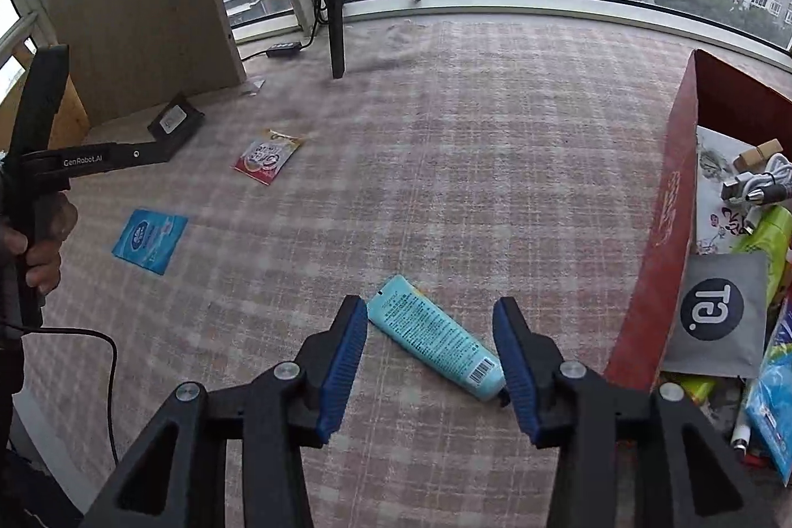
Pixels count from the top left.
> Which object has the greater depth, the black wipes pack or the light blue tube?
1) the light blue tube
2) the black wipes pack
2) the black wipes pack
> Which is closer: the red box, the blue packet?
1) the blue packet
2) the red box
2) the red box
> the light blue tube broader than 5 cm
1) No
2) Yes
1) No
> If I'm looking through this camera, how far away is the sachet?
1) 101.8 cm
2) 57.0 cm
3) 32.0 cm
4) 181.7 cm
3) 32.0 cm
